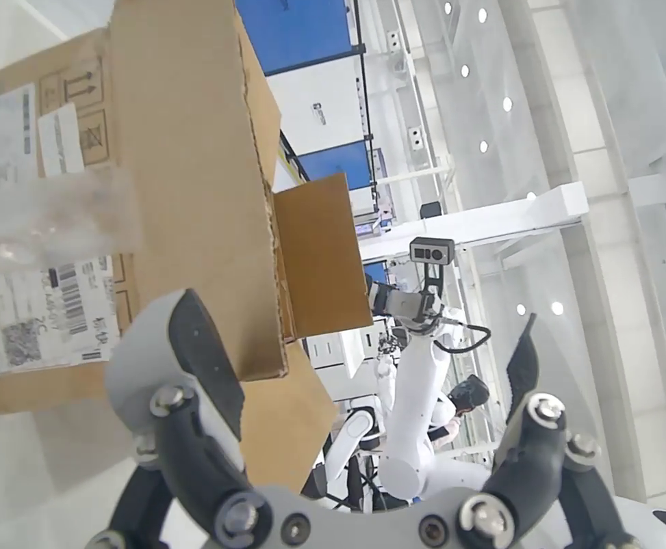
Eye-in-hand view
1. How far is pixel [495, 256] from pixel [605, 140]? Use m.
2.588 m
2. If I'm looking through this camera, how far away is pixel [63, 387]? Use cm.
20.3 cm
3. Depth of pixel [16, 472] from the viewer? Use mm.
238 mm
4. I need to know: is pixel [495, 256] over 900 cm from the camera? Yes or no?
no
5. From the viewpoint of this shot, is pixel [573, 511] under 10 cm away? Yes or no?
yes
